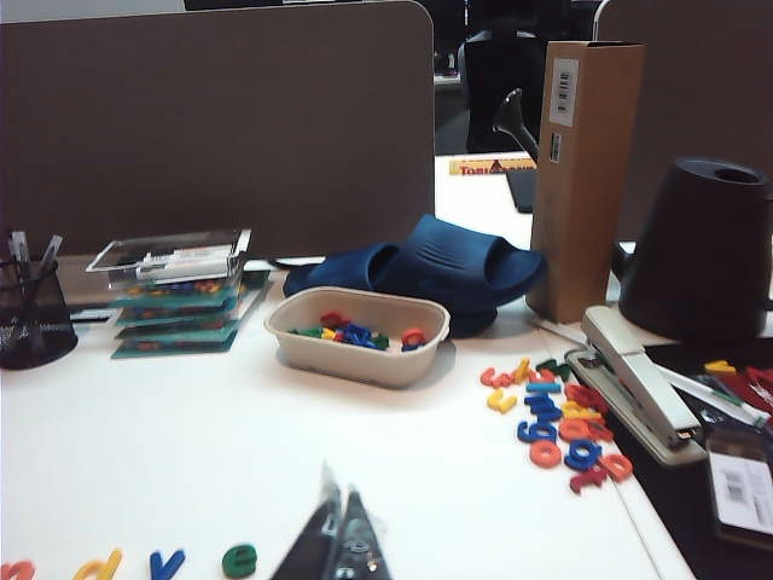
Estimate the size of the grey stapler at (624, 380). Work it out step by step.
Real size ≈ 15.0 cm
Opposite edges: (581, 322), (685, 463)
Apparent size = √((685 − 581)² + (463 − 322)²) = 175 px
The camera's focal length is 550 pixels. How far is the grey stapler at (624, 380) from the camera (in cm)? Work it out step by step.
Depth = focal length × real size / apparent size = 550 × 15.0 / 175 = 47.1 cm
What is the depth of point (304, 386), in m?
0.544
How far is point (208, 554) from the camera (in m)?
0.373
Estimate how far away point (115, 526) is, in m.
0.398
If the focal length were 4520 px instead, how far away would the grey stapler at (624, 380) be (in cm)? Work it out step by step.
Depth = focal length × real size / apparent size = 4520 × 15.0 / 175 = 387.4 cm
